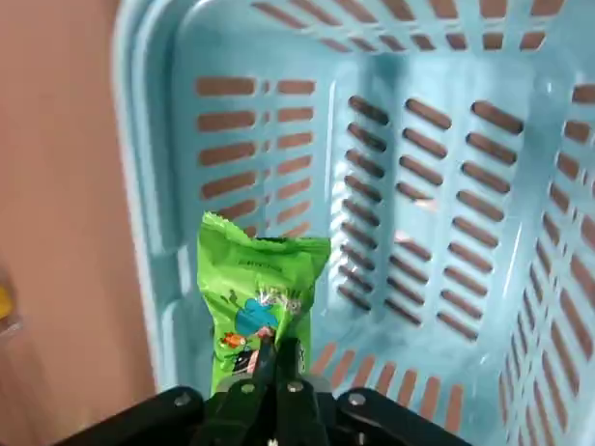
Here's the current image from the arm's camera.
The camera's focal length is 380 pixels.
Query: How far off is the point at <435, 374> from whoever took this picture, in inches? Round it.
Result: around 13 in
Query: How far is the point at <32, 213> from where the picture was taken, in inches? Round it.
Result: around 24 in
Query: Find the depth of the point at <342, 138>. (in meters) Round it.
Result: around 0.32 m
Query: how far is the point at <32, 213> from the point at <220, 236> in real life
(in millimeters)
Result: around 598 mm
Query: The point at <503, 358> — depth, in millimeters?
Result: around 291 mm
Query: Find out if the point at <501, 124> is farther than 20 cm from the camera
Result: yep
